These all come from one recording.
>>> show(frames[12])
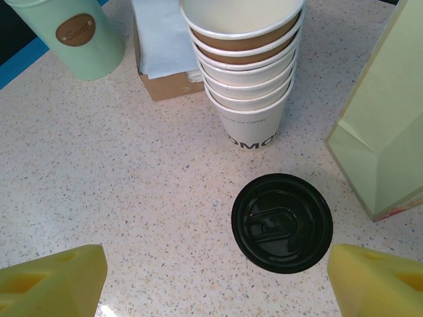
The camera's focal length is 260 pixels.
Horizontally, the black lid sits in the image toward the right.
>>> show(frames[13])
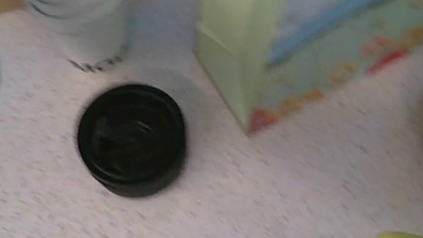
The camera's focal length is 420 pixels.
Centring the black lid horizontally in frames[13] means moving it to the right.
